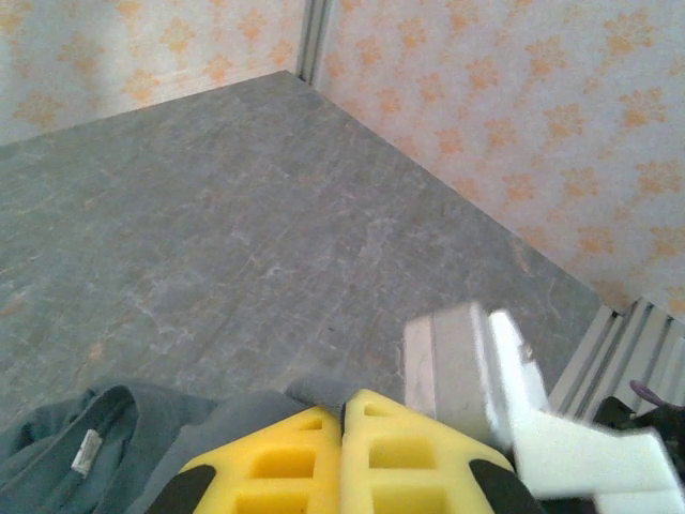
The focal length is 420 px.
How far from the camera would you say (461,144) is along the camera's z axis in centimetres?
72.1

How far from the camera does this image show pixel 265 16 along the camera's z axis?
72.3 cm

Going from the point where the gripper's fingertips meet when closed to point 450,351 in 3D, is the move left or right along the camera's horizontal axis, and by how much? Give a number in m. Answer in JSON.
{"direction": "right", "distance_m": 0.029}

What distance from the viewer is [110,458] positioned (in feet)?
0.961

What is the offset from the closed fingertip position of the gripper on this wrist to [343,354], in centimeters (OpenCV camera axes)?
(0.5, 7.1, 36.8)

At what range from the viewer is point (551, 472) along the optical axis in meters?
0.090

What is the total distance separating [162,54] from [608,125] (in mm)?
646

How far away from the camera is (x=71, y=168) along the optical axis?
54.6 cm

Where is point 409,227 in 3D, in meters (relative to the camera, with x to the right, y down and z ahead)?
(0.106, -0.045, 0.619)

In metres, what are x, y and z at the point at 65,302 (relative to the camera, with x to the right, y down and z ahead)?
(-0.279, 0.046, 0.429)

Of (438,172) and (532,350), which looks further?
(438,172)

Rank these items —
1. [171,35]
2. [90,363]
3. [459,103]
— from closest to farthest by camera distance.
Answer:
[90,363]
[171,35]
[459,103]

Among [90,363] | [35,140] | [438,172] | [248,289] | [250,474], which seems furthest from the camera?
[438,172]

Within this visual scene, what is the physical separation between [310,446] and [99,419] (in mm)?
289

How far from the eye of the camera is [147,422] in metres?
0.303

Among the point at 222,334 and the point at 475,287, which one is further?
the point at 475,287

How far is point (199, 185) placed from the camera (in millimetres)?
577

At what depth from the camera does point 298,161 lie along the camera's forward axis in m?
0.660

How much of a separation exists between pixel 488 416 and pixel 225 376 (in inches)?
14.26

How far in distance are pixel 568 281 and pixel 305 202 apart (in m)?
0.406

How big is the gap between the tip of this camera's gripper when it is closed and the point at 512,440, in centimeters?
3.9

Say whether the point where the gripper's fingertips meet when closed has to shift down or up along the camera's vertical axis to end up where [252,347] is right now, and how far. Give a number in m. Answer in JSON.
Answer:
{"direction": "down", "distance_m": 0.059}

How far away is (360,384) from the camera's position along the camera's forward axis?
443 millimetres

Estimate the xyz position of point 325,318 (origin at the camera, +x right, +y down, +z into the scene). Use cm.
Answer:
(-1.3, 7.0, 48.6)

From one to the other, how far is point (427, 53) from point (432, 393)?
0.699m

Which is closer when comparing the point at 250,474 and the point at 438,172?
the point at 250,474

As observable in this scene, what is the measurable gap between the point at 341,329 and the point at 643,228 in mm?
457
